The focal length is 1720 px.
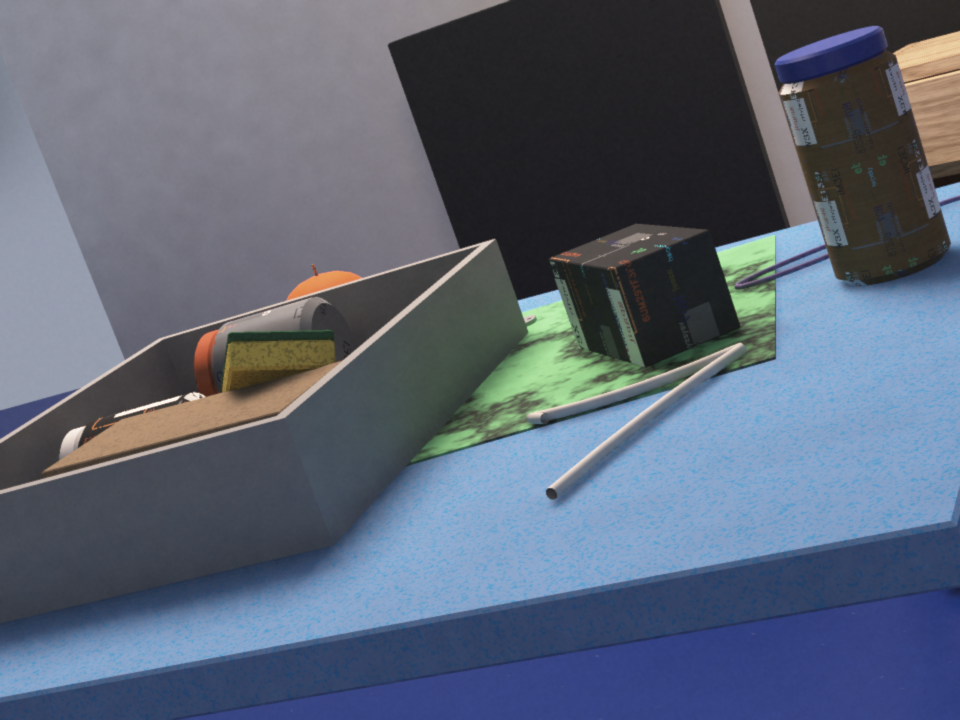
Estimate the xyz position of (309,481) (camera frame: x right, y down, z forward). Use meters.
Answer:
(-0.091, 0.065, 0.919)

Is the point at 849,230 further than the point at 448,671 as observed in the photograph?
Yes

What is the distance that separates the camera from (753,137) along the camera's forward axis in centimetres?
424.9

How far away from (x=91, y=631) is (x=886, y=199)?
0.53 metres

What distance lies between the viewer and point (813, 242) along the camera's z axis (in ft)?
4.13

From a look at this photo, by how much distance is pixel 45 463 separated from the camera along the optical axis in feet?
3.92

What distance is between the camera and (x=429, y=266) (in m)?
1.29

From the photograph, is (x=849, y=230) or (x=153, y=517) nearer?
(x=153, y=517)

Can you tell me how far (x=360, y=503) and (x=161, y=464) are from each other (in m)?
0.11

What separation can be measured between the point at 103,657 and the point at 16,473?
0.31 meters

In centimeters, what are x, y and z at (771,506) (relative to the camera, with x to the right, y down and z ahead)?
(12.8, 6.4, 75.8)

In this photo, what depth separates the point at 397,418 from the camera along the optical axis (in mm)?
1040

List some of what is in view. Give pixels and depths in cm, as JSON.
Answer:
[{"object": "box", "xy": [645, 293], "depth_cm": 105.9}]

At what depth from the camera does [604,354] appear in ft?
3.71

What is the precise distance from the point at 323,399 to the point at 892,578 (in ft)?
1.23

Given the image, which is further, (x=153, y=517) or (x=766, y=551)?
(x=153, y=517)

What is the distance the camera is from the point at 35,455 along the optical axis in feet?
3.89

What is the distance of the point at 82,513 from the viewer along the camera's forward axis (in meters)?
0.97
